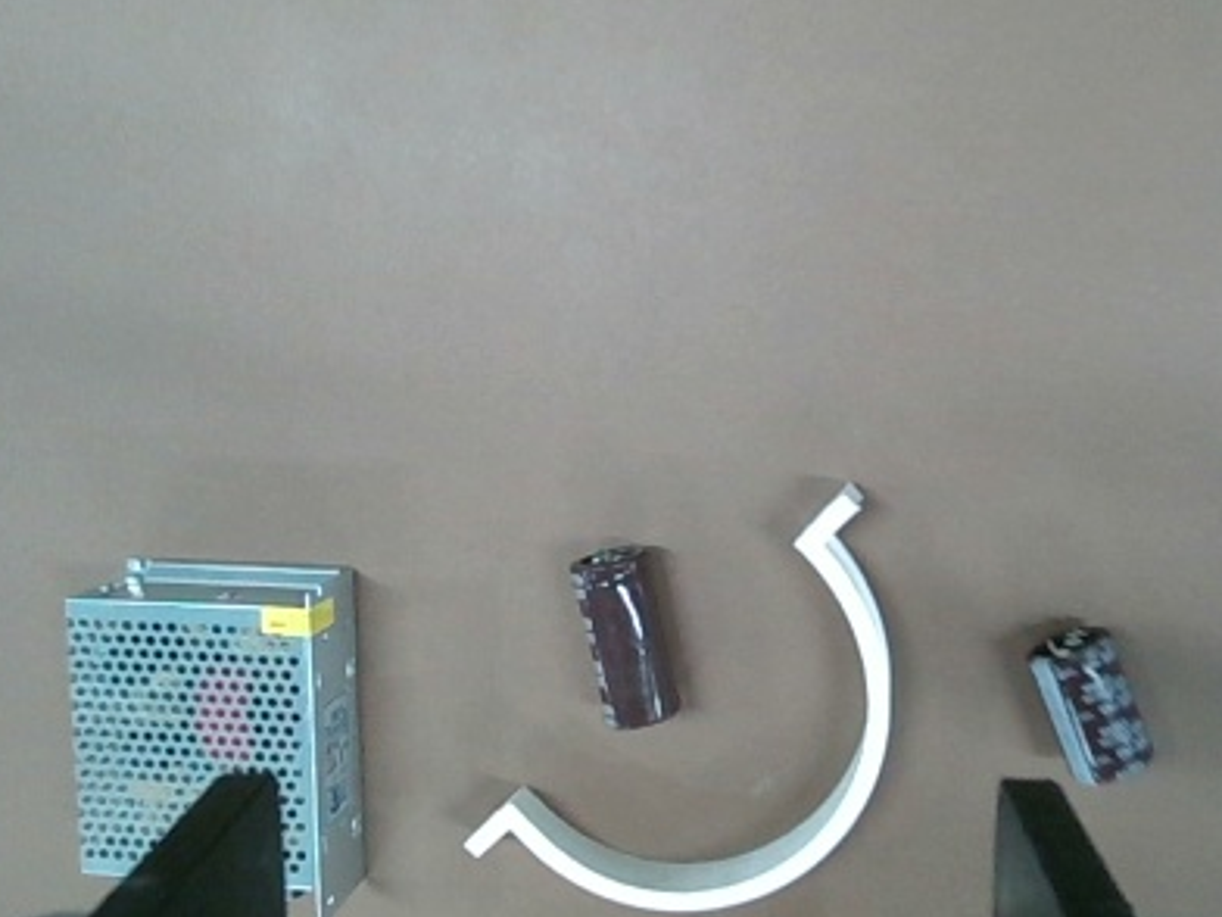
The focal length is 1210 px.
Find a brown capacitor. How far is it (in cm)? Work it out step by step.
Pixel: (621, 634)
Opposite edges: (606, 551), (646, 724)
Span in pixels = sqrt((646 - 606)^2 + (724 - 551)^2) = 178 px
Actual span ≈ 6.4 cm
Depth = focal length * actual span / span in pixels = 1210 * 6.4 / 178 = 43.5 cm
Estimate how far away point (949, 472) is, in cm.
43.7
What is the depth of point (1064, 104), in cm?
41.9
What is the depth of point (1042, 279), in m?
0.43
